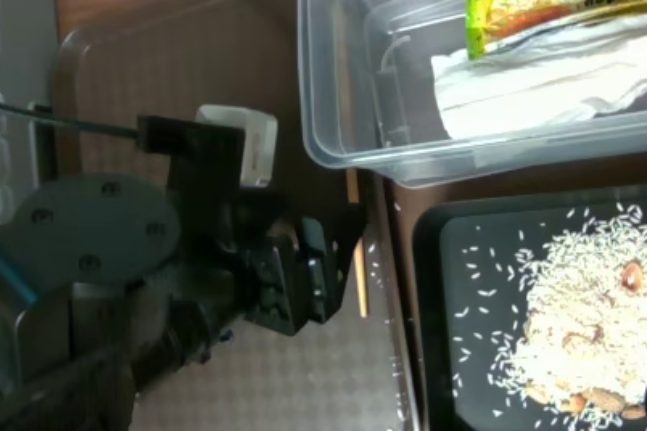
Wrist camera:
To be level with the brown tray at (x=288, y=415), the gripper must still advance 22 cm.
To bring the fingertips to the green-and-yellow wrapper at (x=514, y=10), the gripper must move 8 cm right, 4 cm up and 28 cm forward.
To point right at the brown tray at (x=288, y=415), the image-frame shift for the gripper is down.
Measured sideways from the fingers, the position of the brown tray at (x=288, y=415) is 7 cm left.
